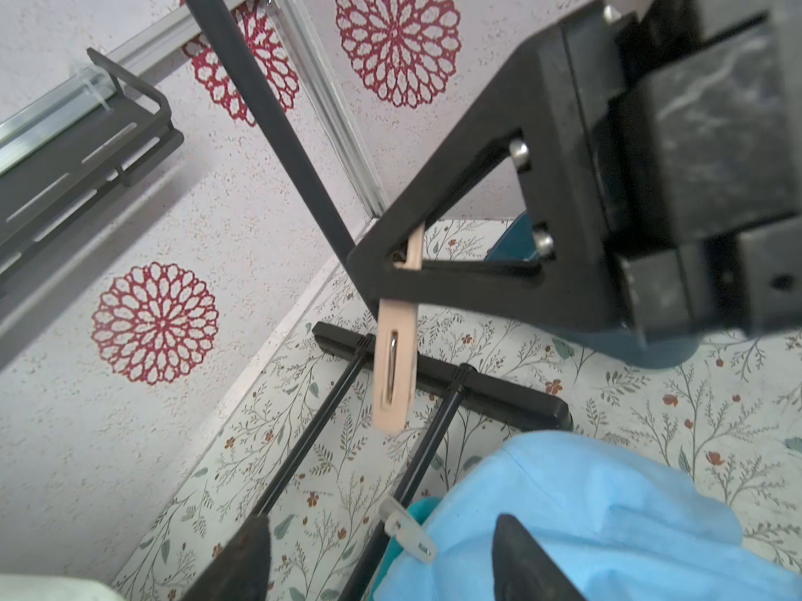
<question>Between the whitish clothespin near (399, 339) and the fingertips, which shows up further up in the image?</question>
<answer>The whitish clothespin near (399, 339).</answer>
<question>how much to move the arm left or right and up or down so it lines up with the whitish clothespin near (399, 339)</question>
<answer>Right by 0.3 centimeters, up by 2.5 centimeters.</answer>
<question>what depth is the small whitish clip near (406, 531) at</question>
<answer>Approximately 22.2 centimeters.</answer>
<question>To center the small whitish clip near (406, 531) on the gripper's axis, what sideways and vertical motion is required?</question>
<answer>Right by 1.0 centimeters, down by 11.5 centimeters.</answer>
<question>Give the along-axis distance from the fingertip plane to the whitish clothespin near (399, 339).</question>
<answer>Approximately 5.2 centimeters.</answer>
